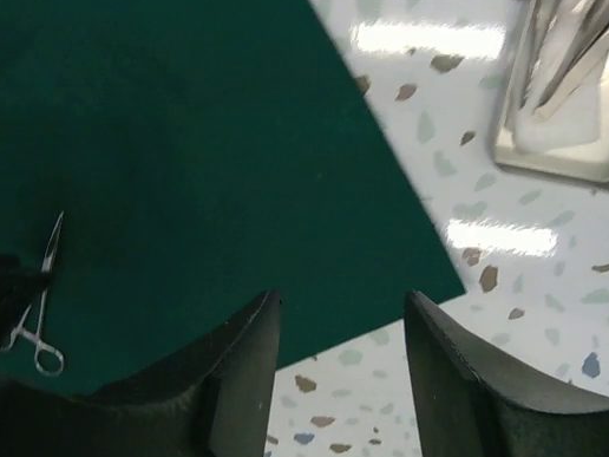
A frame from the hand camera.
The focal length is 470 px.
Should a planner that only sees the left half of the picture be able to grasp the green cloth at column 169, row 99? Yes.
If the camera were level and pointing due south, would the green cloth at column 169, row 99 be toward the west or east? East.
